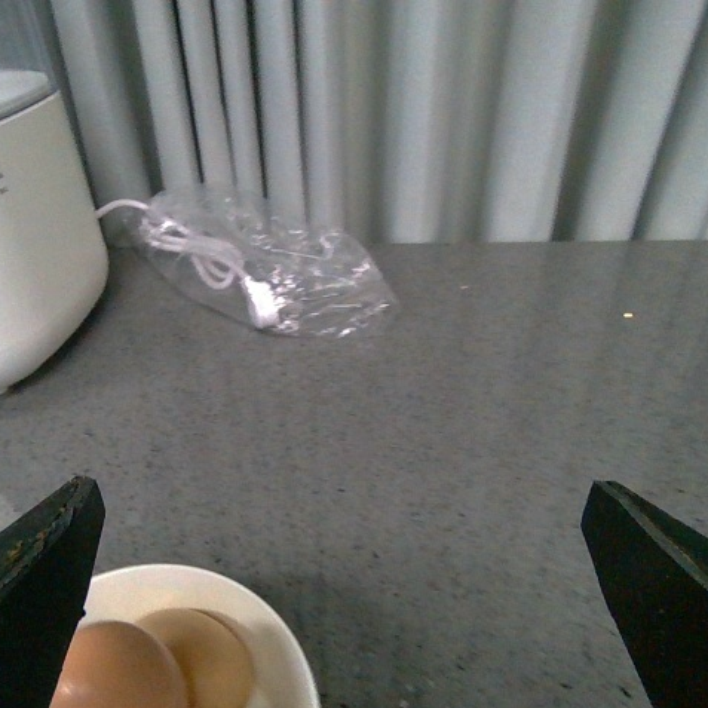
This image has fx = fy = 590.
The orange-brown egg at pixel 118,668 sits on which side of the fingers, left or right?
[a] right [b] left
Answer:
b
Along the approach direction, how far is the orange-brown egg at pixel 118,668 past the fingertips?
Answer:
17 mm
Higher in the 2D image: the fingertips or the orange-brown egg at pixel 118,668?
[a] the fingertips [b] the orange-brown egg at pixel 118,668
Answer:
a
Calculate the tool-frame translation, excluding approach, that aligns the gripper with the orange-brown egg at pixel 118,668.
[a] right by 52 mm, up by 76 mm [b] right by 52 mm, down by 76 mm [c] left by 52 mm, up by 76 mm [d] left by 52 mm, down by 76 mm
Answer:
d
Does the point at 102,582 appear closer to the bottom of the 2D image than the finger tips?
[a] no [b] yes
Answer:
b
